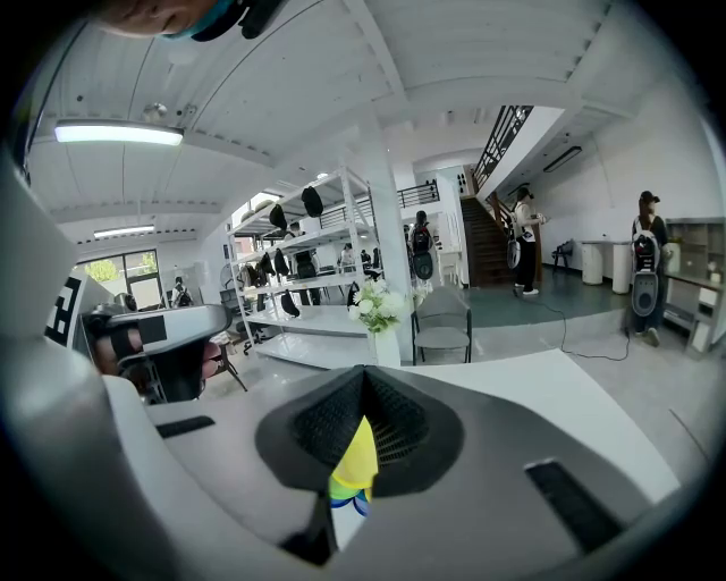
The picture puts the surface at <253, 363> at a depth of 6.8ft.
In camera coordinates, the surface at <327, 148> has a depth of 5.9ft.
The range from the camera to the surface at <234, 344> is 9.2ft.
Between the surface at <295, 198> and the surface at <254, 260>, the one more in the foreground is the surface at <295, 198>.
